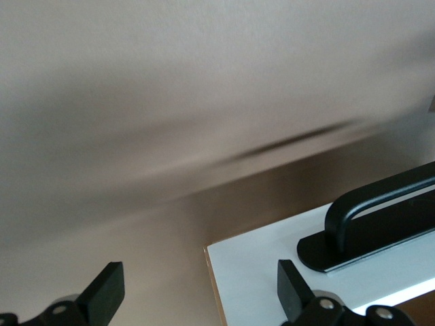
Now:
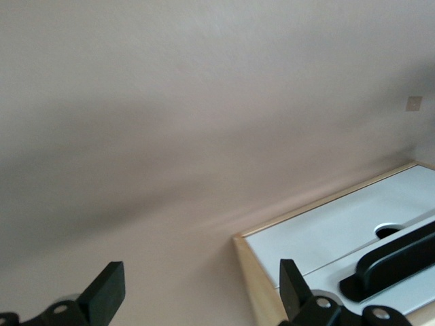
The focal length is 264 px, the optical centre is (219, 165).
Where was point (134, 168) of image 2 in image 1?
[75, 166]
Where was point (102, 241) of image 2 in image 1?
[41, 247]
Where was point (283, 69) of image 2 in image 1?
[272, 52]
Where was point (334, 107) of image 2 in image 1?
[336, 104]
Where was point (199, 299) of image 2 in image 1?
[161, 311]
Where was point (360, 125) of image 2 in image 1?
[367, 127]
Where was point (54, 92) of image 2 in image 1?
out of view
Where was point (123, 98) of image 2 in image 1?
[55, 79]
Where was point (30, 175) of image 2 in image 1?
out of view
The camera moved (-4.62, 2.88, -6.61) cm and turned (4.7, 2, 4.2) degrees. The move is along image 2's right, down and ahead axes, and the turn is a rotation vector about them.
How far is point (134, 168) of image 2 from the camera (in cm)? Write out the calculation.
Match in image 1: (75, 166)
Lens distortion: small
Corrected for the turn = (75, 166) rotated by (-4.7, -2, -4.2) degrees = (63, 199)
Shift in x = 63 − 134 = -71 px
Pixels from centre = 63 − 219 = -156 px
Depth = (focal length × move right − pixels from centre × move ahead) ÷ shift = (264 × (-4.62) − (-156) × (-6.61)) ÷ (-71) = (-1219.68 − 1031.16) ÷ (-71) = -2250.84 ÷ (-71) = 31.7 cm
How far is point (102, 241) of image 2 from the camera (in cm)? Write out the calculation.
Match in image 1: (41, 247)
Lens distortion: small
Corrected for the turn = (41, 247) rotated by (-4.7, -2, -4.2) degrees = (29, 288)
Shift in x = 29 − 102 = -73 px
Pixels from centre = 29 − 219 = -190 px
Depth = (focal length × move right − pixels from centre × move ahead) ÷ shift = (264 × (-4.62) − (-190) × (-6.61)) ÷ (-73) = (-1219.68 − 1255.9) ÷ (-73) = -2475.58 ÷ (-73) = 33.9 cm
